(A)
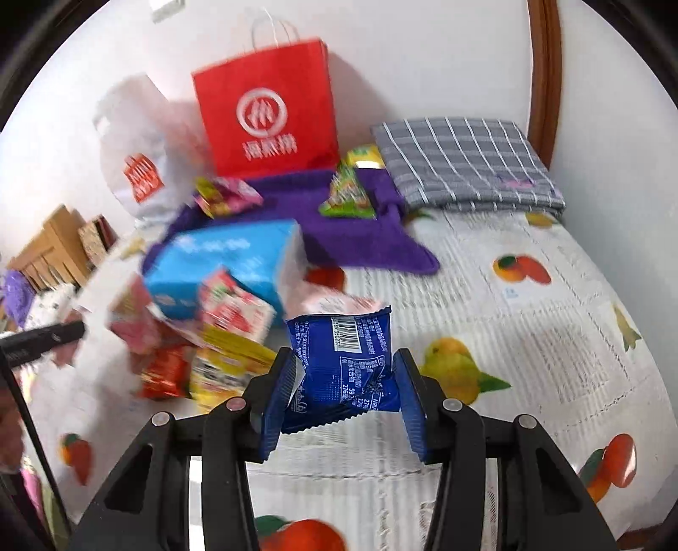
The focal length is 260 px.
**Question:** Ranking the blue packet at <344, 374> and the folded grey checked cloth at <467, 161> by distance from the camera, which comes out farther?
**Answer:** the folded grey checked cloth

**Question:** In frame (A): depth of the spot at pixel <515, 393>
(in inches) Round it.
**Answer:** 6 inches

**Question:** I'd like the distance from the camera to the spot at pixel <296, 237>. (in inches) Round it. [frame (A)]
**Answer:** 10 inches

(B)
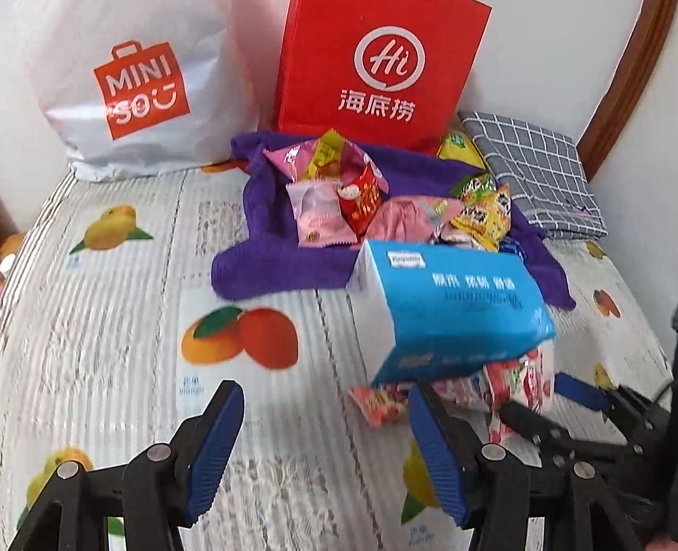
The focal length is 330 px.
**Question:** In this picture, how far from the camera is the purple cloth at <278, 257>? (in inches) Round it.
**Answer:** 9 inches

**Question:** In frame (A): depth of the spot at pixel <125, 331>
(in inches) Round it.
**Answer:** 6 inches

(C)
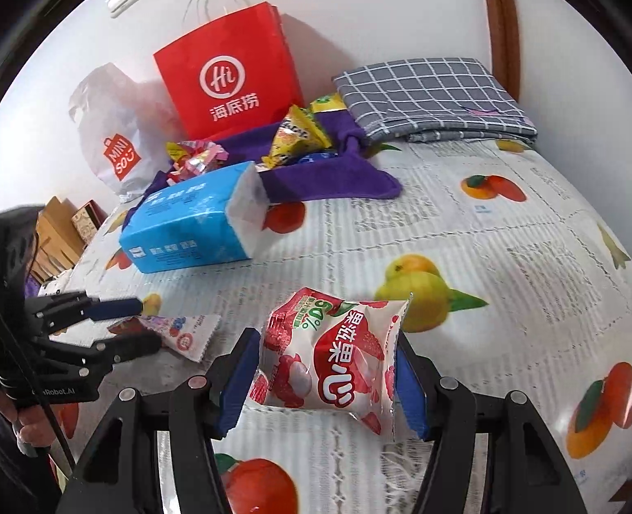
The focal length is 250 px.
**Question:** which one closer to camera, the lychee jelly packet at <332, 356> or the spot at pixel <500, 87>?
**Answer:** the lychee jelly packet at <332, 356>

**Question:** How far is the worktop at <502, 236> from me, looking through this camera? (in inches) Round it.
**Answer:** 7 inches

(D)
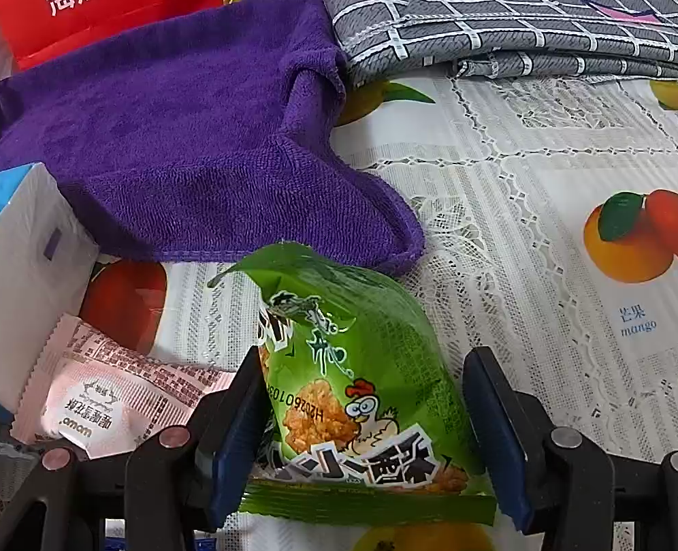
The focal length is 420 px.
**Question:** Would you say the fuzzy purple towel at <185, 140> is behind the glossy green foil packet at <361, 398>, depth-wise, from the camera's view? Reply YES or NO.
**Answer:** YES

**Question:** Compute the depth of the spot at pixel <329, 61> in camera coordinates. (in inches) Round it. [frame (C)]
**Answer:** 16 inches

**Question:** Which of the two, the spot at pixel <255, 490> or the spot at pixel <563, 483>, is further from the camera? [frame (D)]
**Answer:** the spot at pixel <255, 490>

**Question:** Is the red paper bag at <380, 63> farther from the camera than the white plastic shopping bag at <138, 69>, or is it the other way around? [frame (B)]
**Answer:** the red paper bag

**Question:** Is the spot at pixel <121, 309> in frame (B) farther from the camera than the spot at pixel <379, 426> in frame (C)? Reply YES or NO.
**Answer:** YES

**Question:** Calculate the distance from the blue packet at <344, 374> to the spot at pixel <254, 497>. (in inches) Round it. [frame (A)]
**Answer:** 5 inches

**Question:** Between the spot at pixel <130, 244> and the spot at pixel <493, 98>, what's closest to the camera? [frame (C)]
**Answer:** the spot at pixel <130, 244>

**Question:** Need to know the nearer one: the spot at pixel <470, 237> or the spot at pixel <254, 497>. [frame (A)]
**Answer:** the spot at pixel <254, 497>

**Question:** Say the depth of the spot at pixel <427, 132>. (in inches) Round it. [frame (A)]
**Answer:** 16 inches

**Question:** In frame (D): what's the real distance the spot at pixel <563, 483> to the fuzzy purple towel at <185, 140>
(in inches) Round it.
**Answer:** 9 inches

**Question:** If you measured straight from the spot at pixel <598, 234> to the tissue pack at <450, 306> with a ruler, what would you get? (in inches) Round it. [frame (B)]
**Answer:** 21 inches

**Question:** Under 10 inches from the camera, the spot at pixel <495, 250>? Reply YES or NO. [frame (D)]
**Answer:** YES

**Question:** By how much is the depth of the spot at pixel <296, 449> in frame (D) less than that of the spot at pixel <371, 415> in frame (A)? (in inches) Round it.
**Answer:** 3 inches

